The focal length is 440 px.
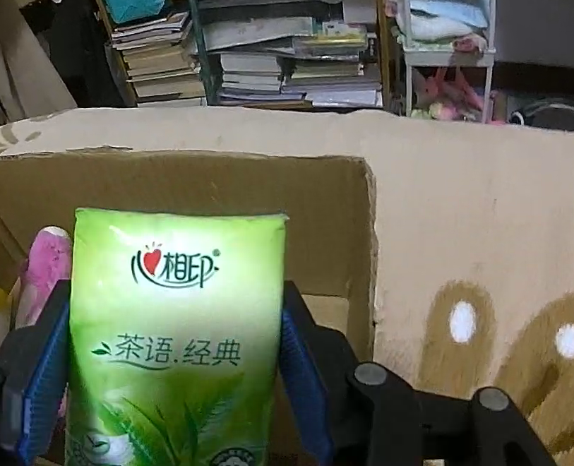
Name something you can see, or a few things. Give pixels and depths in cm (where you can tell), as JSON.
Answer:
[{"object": "pink soft toy", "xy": [46, 269], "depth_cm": 22.0}, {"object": "beige patterned blanket", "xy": [565, 276]}, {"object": "green tissue pack", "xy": [177, 347], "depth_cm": 9.7}]

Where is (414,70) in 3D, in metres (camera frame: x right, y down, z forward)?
(0.334, -0.386, 1.006)

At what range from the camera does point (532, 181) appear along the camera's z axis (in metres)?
0.328

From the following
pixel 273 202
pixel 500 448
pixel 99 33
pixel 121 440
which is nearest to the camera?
pixel 500 448

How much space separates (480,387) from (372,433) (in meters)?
0.187

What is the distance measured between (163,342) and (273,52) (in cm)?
101.7

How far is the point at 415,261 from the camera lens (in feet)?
0.943

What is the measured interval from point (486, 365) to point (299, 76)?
0.943 m

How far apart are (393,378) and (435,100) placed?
101.6 cm

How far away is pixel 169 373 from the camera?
9.7cm

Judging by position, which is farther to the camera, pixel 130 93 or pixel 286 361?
pixel 130 93

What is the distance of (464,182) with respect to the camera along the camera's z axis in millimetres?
335

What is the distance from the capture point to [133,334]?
0.096 meters

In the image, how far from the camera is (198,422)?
0.098m

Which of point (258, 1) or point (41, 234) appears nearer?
point (41, 234)

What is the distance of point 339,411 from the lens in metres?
0.080

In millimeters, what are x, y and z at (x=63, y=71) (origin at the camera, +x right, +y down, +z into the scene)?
(-599, -441, 1020)

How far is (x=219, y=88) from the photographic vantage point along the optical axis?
105.5cm
